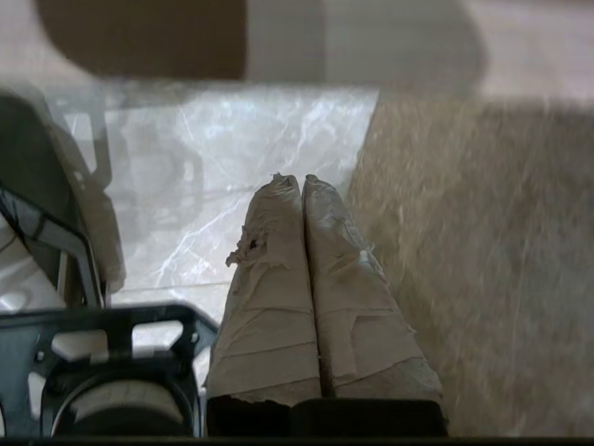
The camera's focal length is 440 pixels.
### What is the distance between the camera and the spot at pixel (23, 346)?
0.256 metres

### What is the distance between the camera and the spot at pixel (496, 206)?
0.453 metres

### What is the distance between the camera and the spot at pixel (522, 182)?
0.421 metres

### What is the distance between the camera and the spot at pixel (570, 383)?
0.384 metres

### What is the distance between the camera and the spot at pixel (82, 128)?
0.551 metres

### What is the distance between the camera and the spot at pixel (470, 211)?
0.490 metres

